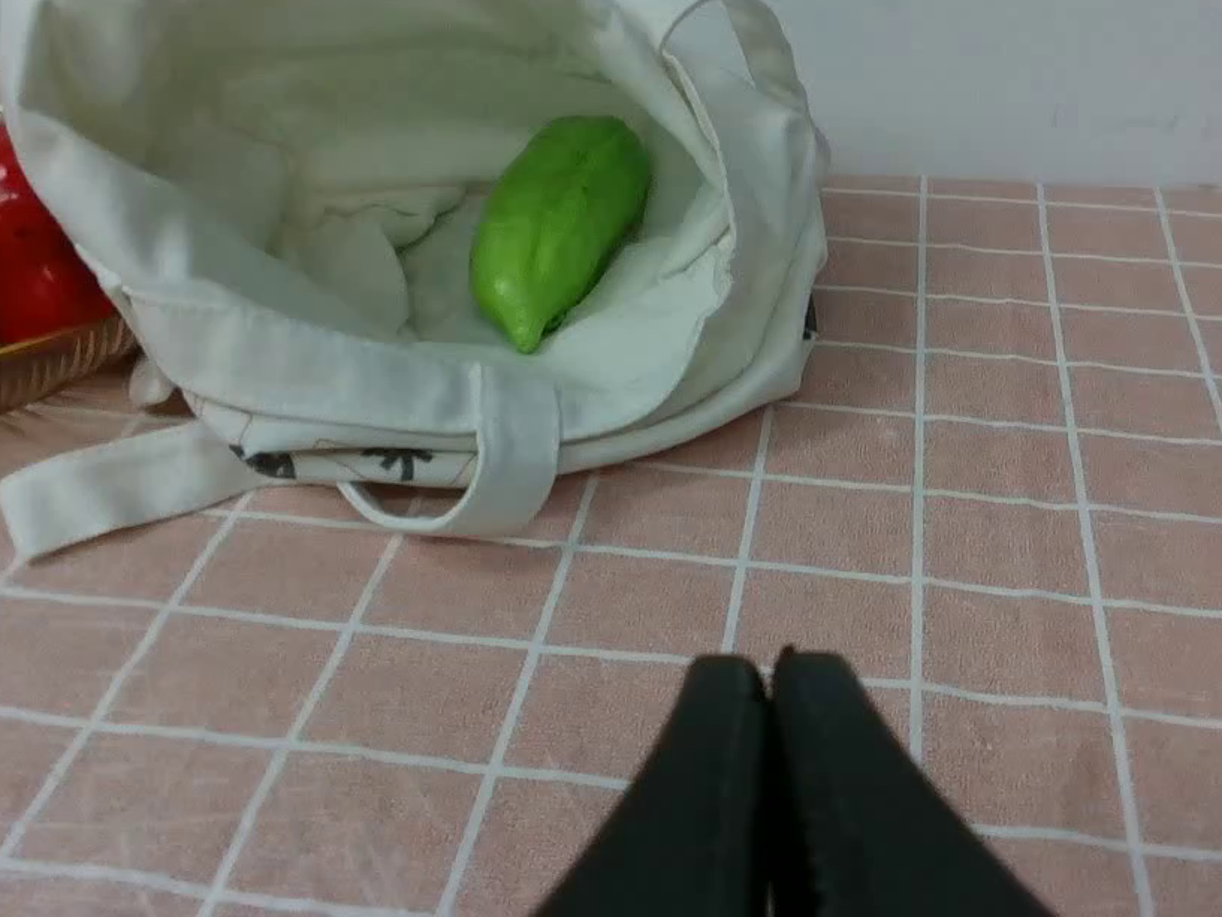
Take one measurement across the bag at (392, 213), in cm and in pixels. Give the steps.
Actual size ~ 21.3 cm
Endpoints: (67, 231), (820, 190)
Size in the image = sqrt((820 - 67)**2 + (231 - 190)**2) = 754 px
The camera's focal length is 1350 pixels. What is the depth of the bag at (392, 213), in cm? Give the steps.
Distance = focal length * actual size / size in the image = 1350 * 21.3 / 754 = 38.1 cm
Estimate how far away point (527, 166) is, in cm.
47.2
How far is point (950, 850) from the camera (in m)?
0.083
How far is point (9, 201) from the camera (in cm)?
41.4
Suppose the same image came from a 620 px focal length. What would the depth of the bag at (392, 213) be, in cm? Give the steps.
Distance = focal length * actual size / size in the image = 620 * 21.3 / 754 = 17.5 cm
